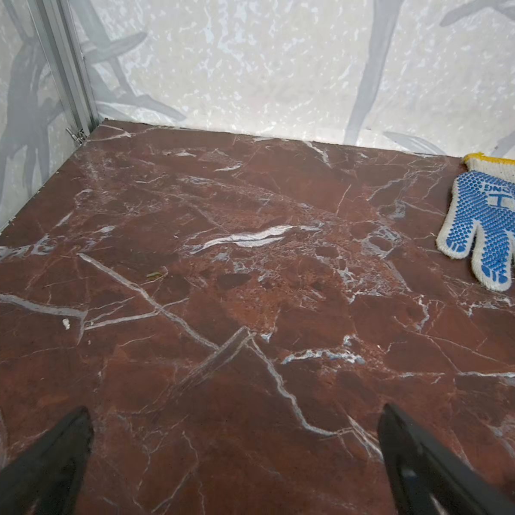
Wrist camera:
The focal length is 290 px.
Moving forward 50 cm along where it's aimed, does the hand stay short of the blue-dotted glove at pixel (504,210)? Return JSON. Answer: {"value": false}
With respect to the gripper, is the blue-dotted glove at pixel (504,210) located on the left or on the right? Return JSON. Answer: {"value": "right"}
